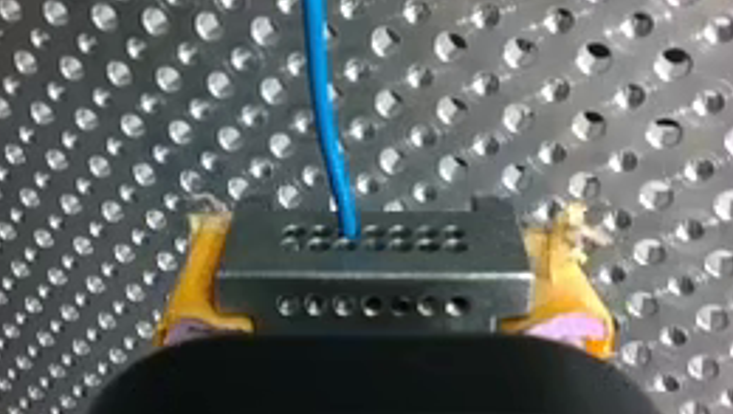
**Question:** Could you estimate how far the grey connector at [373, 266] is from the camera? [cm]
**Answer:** Looks like 11.6 cm.

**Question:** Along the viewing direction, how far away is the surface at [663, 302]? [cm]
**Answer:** Approximately 26.0 cm.

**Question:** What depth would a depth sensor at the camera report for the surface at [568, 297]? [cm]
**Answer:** Maybe 11.9 cm.

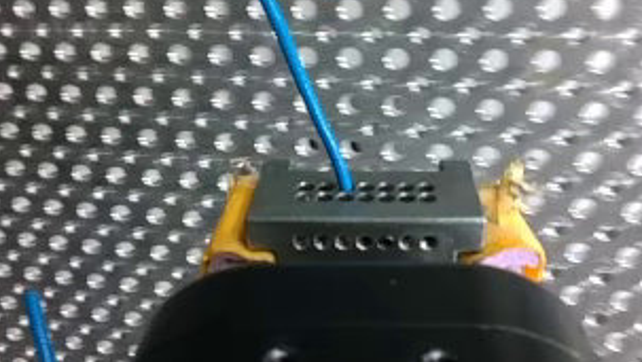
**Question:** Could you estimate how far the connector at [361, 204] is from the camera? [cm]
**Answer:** Looks like 11.9 cm.

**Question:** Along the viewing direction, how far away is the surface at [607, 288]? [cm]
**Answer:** Approximately 26.4 cm.

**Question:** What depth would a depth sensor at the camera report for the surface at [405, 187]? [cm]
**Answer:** Maybe 12.4 cm.

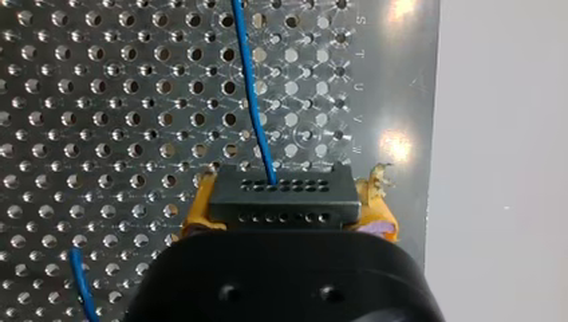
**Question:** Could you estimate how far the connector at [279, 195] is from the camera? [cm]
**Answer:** Looks like 11.8 cm.

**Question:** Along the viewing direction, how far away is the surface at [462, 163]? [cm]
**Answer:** Approximately 27.4 cm.

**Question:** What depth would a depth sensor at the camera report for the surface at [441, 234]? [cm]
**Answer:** Maybe 28.3 cm.

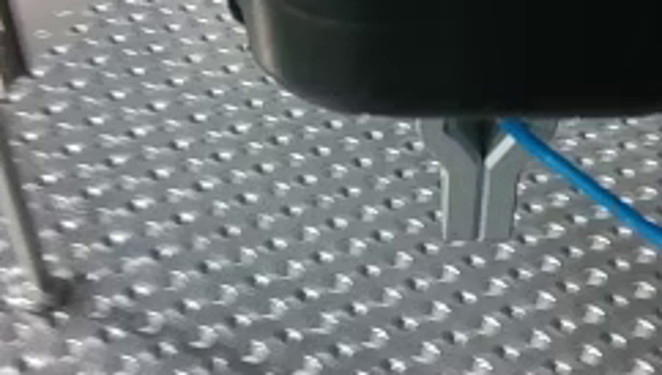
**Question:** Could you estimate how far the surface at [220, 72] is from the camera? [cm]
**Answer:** Looks like 42.2 cm.

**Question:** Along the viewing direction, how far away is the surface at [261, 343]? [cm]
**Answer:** Approximately 31.3 cm.

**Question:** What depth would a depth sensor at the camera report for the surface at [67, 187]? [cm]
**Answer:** Maybe 36.2 cm.

